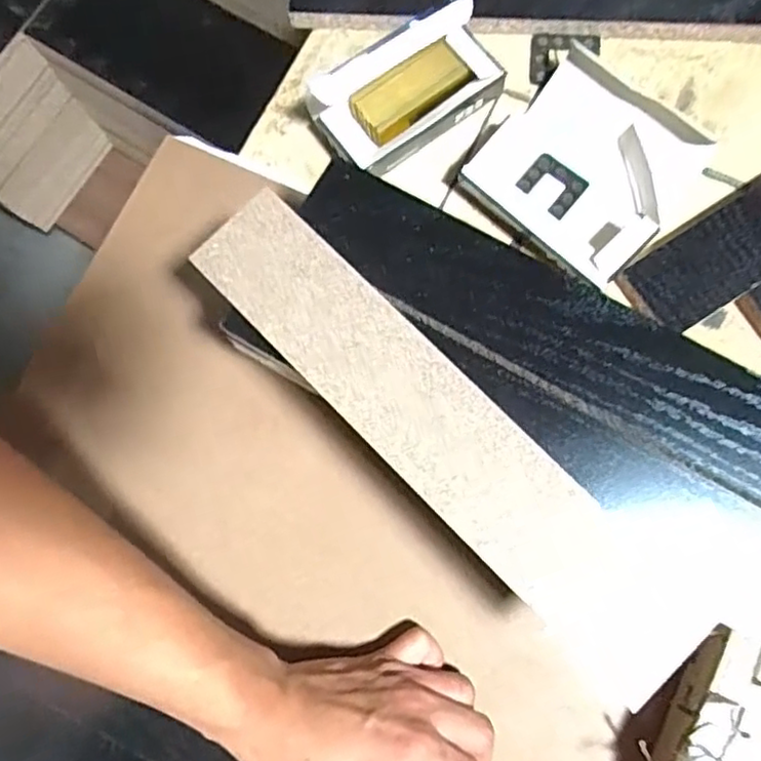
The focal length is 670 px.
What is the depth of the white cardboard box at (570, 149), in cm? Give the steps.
Edge pixels: (657, 101), (540, 249)
Physical span ≈ 12.6 cm
Span in the image = √((657 - 540)² + (249 - 101)²) = 189 px
Distance from the camera = focal length · physical span / span in the image = 670 · 12.6 / 189 = 44.7 cm
